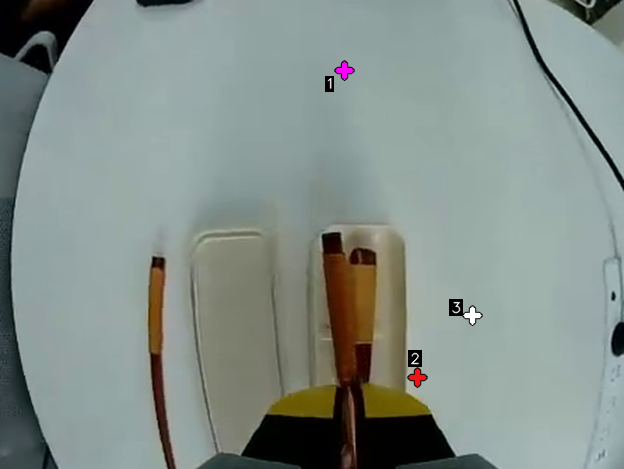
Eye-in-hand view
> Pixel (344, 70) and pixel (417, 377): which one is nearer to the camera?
pixel (417, 377)
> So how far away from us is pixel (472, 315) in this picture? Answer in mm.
174
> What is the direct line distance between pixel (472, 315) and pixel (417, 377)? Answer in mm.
56
